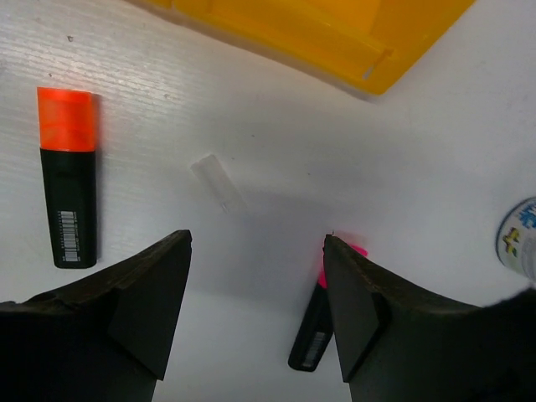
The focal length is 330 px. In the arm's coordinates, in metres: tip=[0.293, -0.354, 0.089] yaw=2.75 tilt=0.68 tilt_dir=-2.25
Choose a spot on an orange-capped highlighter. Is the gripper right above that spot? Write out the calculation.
Orange-capped highlighter: pixel (65, 110)
Spot straight below the gripper: (235, 203)
Error right in the image ≈ -0.091 m
Error up in the image ≈ 0.058 m
Image right, in the arm's axes = (cos(yaw), sin(yaw)) = (cos(2.75), sin(2.75)) = (-0.924, 0.382)
Image up, in the arm's axes = (-sin(yaw), cos(yaw)) = (-0.382, -0.924)
Move = error right * image right + error up * image up = -0.091 * (-0.924, 0.382) + 0.058 * (-0.382, -0.924) = (0.062, -0.088) m
Target = tip + move = (0.293, -0.354) + (0.062, -0.088) = (0.355, -0.442) m
Distance to move = sqrt(0.062^2 + (-0.088)^2) = 0.108 m
Lined up (within 0.02 m)? 0.108 >= 0.02, so no
